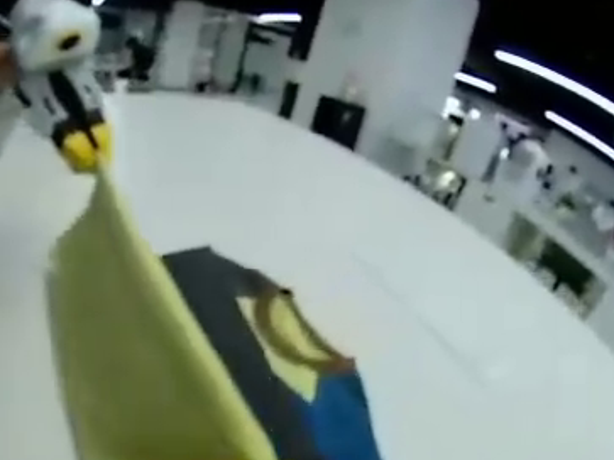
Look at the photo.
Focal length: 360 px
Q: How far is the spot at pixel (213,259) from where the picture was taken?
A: 43.6 cm
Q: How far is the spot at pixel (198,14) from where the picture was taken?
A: 496.3 cm
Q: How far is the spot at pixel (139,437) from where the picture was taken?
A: 13.3 cm
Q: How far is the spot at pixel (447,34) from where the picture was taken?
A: 279.9 cm
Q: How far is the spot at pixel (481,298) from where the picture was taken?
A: 60.3 cm
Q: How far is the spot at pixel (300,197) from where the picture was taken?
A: 74.8 cm
